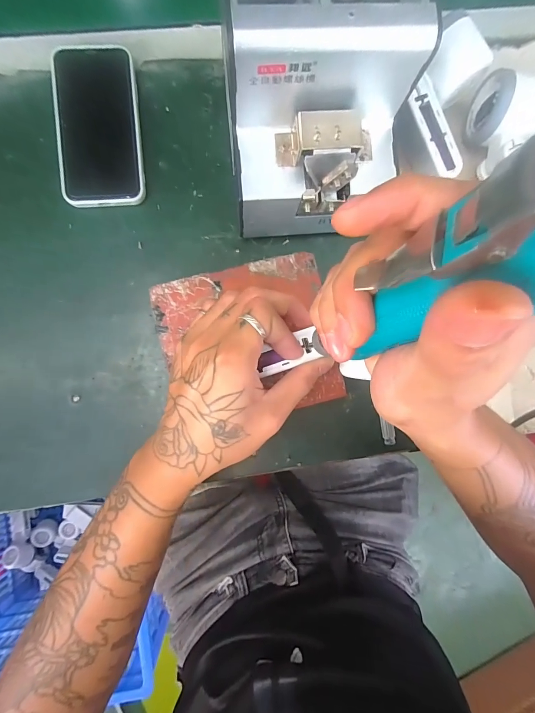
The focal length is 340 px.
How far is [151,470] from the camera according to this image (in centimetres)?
23.4

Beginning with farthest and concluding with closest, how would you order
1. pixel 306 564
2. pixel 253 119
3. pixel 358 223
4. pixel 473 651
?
pixel 473 651, pixel 306 564, pixel 253 119, pixel 358 223

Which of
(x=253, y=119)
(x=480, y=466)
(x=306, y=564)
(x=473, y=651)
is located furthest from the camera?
(x=473, y=651)

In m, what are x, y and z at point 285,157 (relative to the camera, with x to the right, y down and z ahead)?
(0.014, -0.149, 0.256)

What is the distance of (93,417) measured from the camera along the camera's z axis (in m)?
0.316

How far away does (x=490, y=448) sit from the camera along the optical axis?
19.9 centimetres

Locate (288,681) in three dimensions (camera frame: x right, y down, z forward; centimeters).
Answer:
(1.8, 27.1, 28.4)

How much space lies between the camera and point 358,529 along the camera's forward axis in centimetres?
45.1

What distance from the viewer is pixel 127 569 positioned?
23.1cm

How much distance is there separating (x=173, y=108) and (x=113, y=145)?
0.072m

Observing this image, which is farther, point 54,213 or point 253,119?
point 54,213

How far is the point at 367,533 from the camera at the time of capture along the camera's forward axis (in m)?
0.453

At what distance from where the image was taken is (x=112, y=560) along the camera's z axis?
0.754 feet

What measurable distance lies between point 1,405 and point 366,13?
1.317ft

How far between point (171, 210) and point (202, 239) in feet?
0.135

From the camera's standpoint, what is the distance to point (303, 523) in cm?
44.4

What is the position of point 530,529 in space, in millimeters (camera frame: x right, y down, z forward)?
(176, 116, 228)

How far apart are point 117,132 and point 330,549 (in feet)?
1.610

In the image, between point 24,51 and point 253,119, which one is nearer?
point 253,119

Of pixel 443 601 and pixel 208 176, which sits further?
pixel 443 601

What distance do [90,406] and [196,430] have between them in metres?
0.155

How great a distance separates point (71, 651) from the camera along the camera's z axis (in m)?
0.228

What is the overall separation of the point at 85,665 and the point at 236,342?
24.4cm
